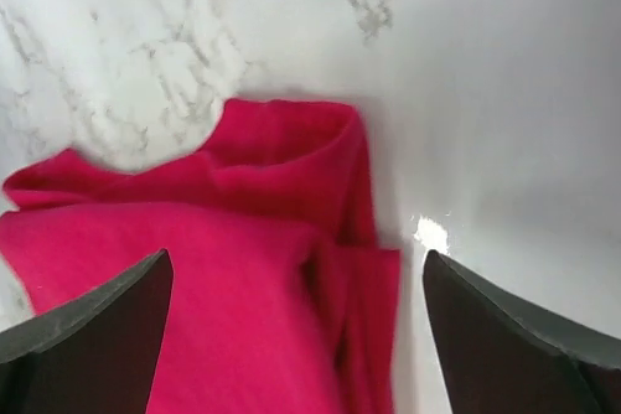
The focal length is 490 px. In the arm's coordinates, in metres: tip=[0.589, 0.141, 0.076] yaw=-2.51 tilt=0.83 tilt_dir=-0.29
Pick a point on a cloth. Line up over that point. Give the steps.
Cloth: pixel (273, 400)
Going straight down, the gripper lands at: (327, 247)
Offset right in the picture ≈ -0.027 m
Offset up in the picture ≈ -0.073 m
Picture right, in the arm's axes = (cos(yaw), sin(yaw)) = (cos(-2.51), sin(-2.51)) = (-0.807, -0.590)
Picture up, in the arm's axes = (-sin(yaw), cos(yaw)) = (0.590, -0.807)
Move = offset right * picture right + offset up * picture up = -0.027 * (-0.807, -0.590) + (-0.073) * (0.590, -0.807) = (-0.021, 0.075) m
New position = tip + move = (0.589, 0.141) + (-0.021, 0.075) = (0.568, 0.216) m
Distance to move = sqrt((-0.021)^2 + 0.075^2) = 0.078 m
Lined up already (within 0.02 m)? 0.078 >= 0.02, so no
